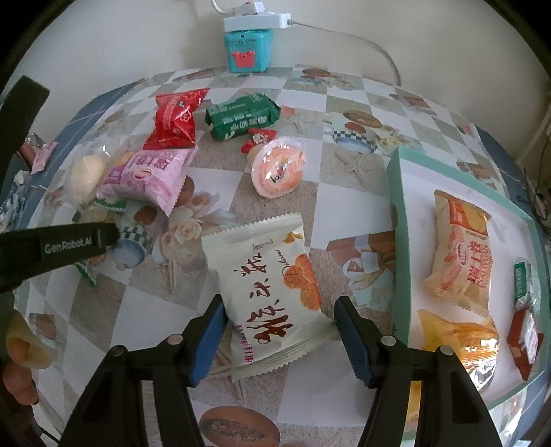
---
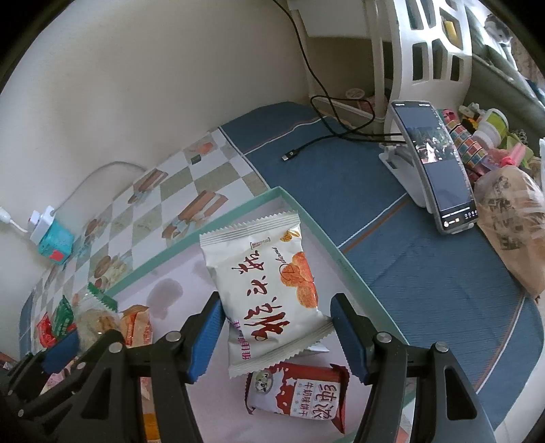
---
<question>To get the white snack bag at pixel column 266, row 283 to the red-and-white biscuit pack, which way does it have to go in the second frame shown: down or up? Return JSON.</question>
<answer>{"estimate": "down"}</answer>
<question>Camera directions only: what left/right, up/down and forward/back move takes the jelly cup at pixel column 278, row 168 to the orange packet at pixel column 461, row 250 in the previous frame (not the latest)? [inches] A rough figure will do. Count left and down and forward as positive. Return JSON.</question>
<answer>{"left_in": -5, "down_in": 2, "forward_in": -2}</answer>
